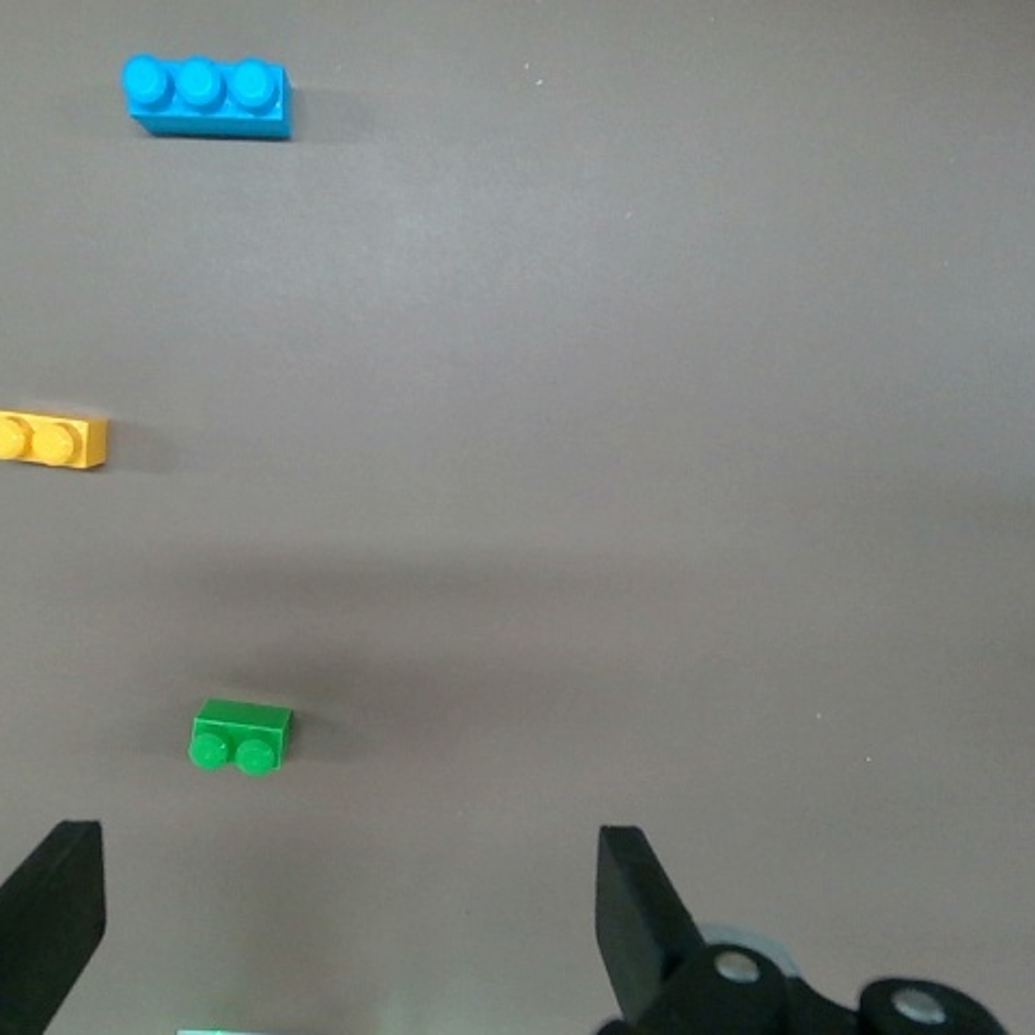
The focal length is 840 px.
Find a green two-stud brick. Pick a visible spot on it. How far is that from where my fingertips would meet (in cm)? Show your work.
Where the fingertips would meet: pixel (355, 842), depth ≈ 16.4 cm
Green two-stud brick: pixel (244, 734), depth ≈ 57.9 cm
Ahead = object depth − fingertip depth = 57.9 − 16.4 = 41.5 cm
Right of the fingertips ≈ -10.3 cm
Down from the fingertips ≈ 8.2 cm
Distance = √(ahead² + right² + down²) = √(41.5² + (-10.3)² + 8.2²) = 43.5 cm
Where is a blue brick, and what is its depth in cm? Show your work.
Pixel: (197, 95)
Opposite edges: (125, 93), (288, 100)
Apparent size = √((288 − 125)² + (100 − 93)²) = 163 px
True size ≈ 9.7 cm
Distance from the camera = focal length × true size ÷ apparent size = 840 × 9.7 ÷ 163 = 50.0 cm
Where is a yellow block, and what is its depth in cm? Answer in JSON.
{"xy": [52, 440], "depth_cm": 53.1}
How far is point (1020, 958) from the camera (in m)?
0.656
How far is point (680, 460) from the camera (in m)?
0.583
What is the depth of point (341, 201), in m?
0.551
